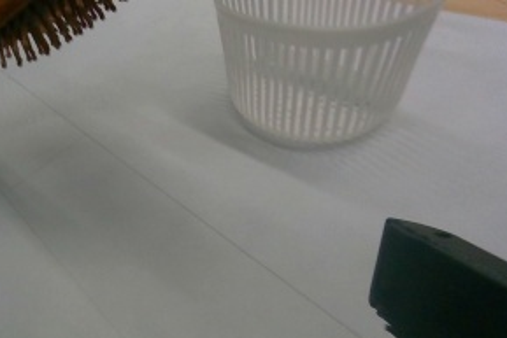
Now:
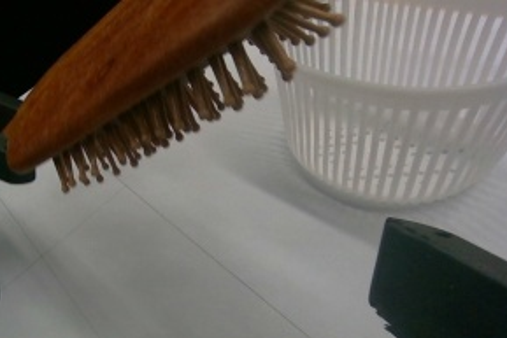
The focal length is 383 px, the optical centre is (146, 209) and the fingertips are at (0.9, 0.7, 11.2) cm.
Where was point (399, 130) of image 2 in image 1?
[314, 70]
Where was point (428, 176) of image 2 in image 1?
[340, 116]
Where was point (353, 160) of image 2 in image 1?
[279, 102]
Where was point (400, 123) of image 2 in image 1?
[315, 62]
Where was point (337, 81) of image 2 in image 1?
[268, 25]
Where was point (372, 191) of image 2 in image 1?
[296, 132]
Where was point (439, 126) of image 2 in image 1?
[344, 66]
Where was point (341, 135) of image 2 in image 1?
[269, 79]
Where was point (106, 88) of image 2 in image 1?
out of view
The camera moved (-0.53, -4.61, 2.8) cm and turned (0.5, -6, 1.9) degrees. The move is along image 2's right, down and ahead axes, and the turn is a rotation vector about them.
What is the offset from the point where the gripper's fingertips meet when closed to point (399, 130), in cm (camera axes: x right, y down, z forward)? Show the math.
Same point in image 1: (314, 70)
Lens distortion: small
Corrected for the turn = (314, 70) rotated by (-0.5, 6, -1.9) degrees = (359, 60)
Disparity in y = 60 − 130 = -70 px
Pixels from centre = 60 − 209 = -149 px
Depth = (focal length × move down − pixels from centre × move ahead) / disparity = (383 × (-4.61) − (-149) × 2.8) / (-70) = (-1765.63 − (-417.2)) / (-70) = -1348.43 / (-70) = 19.3 cm
Right of the camera ≈ 12.9 cm
Down from the camera ≈ -4.0 cm
Offset = (right, down, depth) − fingertips = (12.9, -4.0, 19.3) − (0.9, 0.7, 11.2) = (12.0, -4.7, 8.1) cm
If I closed now, would that point be between the fingertips? no
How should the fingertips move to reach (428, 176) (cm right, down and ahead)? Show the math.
Same point in image 1: (340, 116)
Lens distortion: small
Corrected for the turn = (340, 116) rotated by (-0.5, 6, -1.9) degrees = (389, 106)
Disparity in y = 106 − 176 = -70 px
Pixels from centre = 106 − 209 = -103 px
Depth = (focal length × move down − pixels from centre × move ahead) / disparity = (383 × (-4.61) − (-103) × 2.8) / (-70) = (-1765.63 − (-288.4)) / (-70) = -1477.23 / (-70) = 21.1 cm
Right of the camera ≈ 15.7 cm
Down from the camera ≈ -1.9 cm
Offset = (right, down, depth) − fingertips = (15.7, -1.9, 21.1) − (0.9, 0.7, 11.2) = (14.8, -2.6, 9.9) cm
If I closed now, would that point be between the fingertips? no
